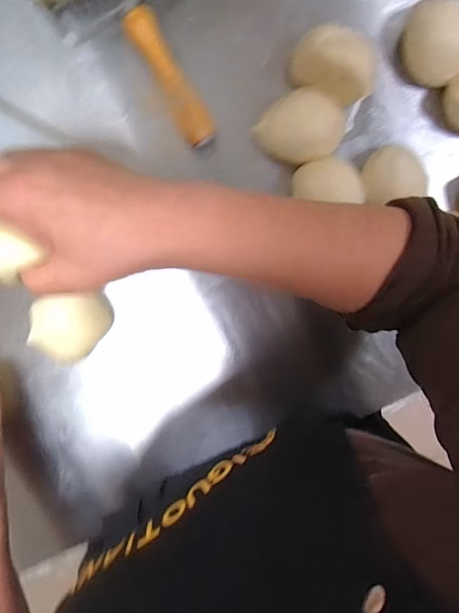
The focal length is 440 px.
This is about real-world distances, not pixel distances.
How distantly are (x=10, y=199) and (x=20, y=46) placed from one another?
0.783 ft

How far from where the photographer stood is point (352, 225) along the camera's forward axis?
261mm

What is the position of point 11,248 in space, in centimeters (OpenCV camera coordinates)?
(-12.9, -3.5, 26.4)

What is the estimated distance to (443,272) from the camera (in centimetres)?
25.8

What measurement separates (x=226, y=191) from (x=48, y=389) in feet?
0.918

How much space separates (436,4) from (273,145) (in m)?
0.181

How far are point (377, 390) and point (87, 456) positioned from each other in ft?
0.952

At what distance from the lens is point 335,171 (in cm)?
37.8

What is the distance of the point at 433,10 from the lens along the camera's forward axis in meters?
0.364

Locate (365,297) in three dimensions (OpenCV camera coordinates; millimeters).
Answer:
(85, -6, 270)

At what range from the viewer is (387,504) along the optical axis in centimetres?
21.6

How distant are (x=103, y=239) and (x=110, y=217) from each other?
0.012m

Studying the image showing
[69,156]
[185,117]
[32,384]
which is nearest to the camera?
[69,156]

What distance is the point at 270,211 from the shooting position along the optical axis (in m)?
0.258

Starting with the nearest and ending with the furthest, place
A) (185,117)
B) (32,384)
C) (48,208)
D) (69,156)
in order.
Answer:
1. (48,208)
2. (69,156)
3. (185,117)
4. (32,384)

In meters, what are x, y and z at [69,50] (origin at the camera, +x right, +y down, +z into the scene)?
(-0.139, -0.222, 0.378)

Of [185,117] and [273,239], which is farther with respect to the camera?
[185,117]

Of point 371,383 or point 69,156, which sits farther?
point 371,383

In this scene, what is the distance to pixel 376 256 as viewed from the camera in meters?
0.255

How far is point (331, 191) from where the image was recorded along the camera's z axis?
1.231 feet

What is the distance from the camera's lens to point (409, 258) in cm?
25.8

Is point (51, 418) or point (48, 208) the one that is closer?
point (48, 208)

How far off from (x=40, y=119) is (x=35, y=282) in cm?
21.5
